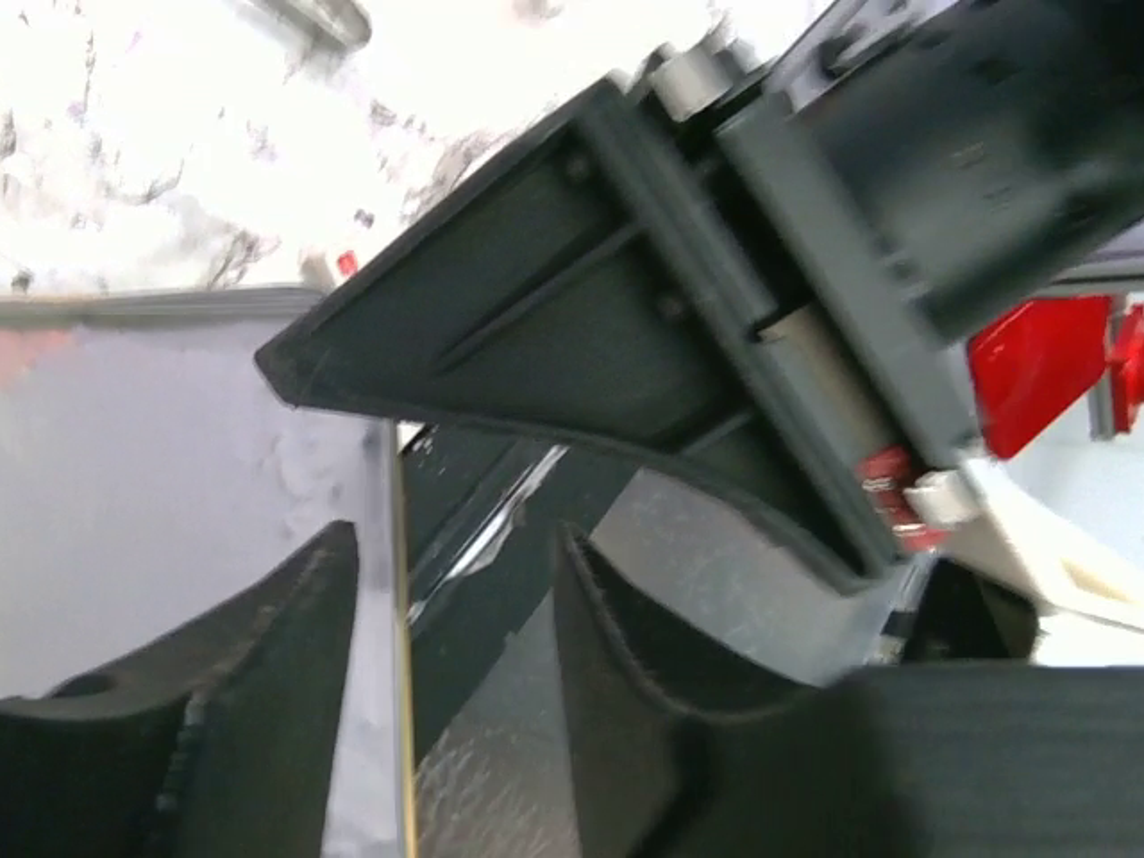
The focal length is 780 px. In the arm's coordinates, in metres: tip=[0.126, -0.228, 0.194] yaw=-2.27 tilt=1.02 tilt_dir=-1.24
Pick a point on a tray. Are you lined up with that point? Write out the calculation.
Tray: pixel (33, 469)
Where the gripper would land, going straight down: (151, 469)
Offset right in the picture: about -0.039 m
Offset up in the picture: about 0.003 m
Picture right, in the arm's axes = (cos(yaw), sin(yaw)) = (cos(-2.27), sin(-2.27)) = (-0.644, -0.765)
Picture up, in the arm's axes = (-sin(yaw), cos(yaw)) = (0.765, -0.644)
Move = offset right * picture right + offset up * picture up = -0.039 * (-0.644, -0.765) + 0.003 * (0.765, -0.644) = (0.027, 0.028) m
New position = tip + move = (0.126, -0.228) + (0.027, 0.028) = (0.153, -0.200) m
Length of the move = sqrt(0.027^2 + 0.028^2) = 0.039 m
Lined up (within 0.02 m)? 0.039 >= 0.02, so no
